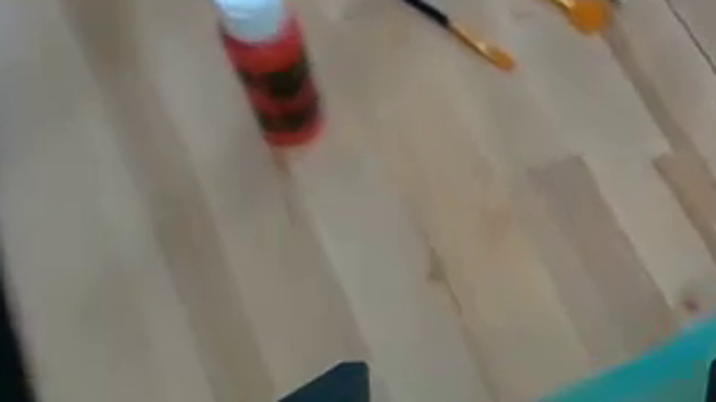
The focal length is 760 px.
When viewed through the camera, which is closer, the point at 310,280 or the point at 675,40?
the point at 310,280

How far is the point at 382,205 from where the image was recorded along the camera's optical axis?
372 millimetres

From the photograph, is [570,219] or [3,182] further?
[3,182]

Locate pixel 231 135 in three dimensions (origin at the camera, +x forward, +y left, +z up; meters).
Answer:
(0.399, 0.061, 0.032)

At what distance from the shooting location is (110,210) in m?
0.388

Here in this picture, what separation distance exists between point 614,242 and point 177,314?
0.676 ft

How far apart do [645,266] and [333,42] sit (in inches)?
7.84

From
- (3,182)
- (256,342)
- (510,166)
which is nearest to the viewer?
(256,342)

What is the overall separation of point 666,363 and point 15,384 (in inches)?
11.39

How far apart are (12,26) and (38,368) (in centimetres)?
19.1

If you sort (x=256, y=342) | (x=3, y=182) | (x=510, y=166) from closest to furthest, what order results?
1. (x=256, y=342)
2. (x=510, y=166)
3. (x=3, y=182)

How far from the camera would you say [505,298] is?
343 millimetres

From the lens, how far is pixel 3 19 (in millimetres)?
447

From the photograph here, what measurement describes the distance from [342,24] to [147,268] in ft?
0.531

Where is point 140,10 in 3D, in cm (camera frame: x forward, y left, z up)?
(44.0, 11.3, 10.1)

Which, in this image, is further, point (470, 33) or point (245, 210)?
point (470, 33)

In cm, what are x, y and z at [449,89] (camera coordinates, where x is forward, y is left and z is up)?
(39.6, -4.9, 5.7)

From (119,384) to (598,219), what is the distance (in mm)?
232

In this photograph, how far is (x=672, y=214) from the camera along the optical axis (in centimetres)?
35.0

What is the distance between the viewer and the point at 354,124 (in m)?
0.393

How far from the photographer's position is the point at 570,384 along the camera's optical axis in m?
0.321

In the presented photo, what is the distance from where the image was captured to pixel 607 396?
31.6 cm

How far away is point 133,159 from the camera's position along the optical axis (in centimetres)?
39.9
